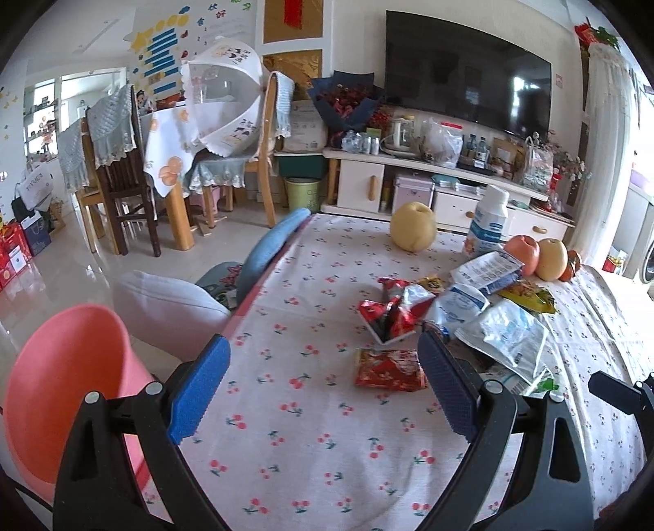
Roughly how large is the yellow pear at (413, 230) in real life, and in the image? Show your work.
Physical span ≈ 8.2 cm
Edge pixels: (413, 201), (413, 253)
Apparent span = 253 − 201 = 52 px
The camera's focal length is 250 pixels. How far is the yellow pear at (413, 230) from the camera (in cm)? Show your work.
Distance from the camera = focal length × physical span / apparent span = 250 × 8.2 / 52 = 39.4 cm
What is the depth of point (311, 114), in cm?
131.4
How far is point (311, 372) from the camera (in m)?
0.213
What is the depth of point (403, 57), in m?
1.059
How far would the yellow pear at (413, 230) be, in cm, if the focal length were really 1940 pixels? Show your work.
Distance from the camera = focal length × physical span / apparent span = 1940 × 8.2 / 52 = 305.9 cm
